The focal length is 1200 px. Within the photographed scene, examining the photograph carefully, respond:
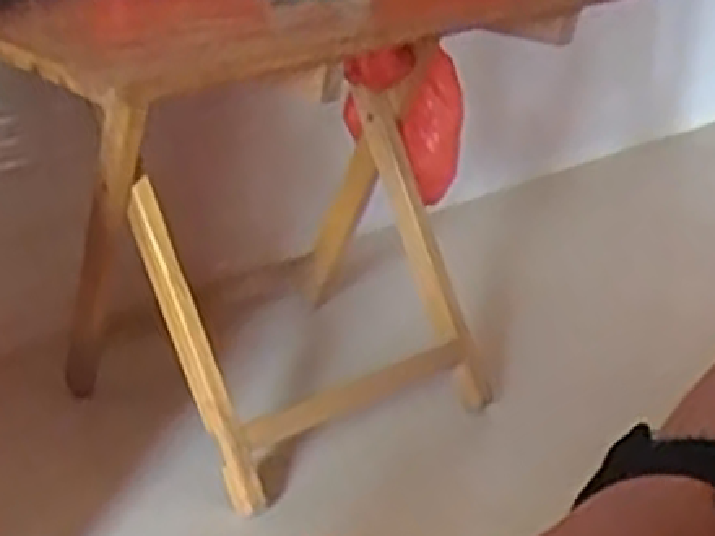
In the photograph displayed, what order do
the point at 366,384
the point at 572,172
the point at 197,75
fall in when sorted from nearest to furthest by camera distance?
the point at 197,75, the point at 366,384, the point at 572,172

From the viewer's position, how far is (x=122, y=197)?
1.25 meters

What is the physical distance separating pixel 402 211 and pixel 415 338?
1.026ft

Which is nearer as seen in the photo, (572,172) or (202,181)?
(202,181)

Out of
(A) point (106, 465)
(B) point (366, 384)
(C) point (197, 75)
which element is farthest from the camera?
(A) point (106, 465)

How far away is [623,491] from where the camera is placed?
0.940 feet

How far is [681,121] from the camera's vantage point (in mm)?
2243

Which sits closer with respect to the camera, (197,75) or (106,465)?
(197,75)

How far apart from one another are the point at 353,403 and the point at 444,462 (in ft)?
0.49

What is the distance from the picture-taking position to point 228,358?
4.972 ft

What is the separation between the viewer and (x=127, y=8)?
3.812 feet

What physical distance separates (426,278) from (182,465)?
1.164ft

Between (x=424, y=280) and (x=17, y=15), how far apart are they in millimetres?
564

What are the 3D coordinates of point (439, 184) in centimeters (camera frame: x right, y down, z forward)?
(10.1, -10.3, 147.2)

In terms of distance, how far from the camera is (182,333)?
1.28 metres

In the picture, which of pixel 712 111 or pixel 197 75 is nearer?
pixel 197 75

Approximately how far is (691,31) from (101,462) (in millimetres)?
1363

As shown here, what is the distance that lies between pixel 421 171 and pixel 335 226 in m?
0.16

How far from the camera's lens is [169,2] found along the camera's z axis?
118.0 centimetres

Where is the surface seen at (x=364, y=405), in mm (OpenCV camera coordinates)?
(8, 155, 1348)

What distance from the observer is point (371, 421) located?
1372 millimetres

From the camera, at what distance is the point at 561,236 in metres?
1.97

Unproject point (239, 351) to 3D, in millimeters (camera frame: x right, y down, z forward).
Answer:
(-151, 107, 1524)
